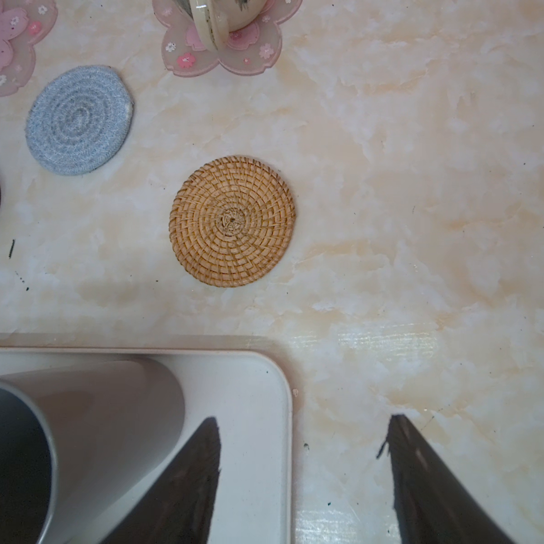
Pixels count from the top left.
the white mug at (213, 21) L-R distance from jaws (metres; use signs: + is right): -0.064
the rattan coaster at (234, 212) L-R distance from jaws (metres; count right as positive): -0.055
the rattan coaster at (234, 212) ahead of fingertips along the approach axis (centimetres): 18.7
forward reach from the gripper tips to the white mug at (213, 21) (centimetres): 21.8
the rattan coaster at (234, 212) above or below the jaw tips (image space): above
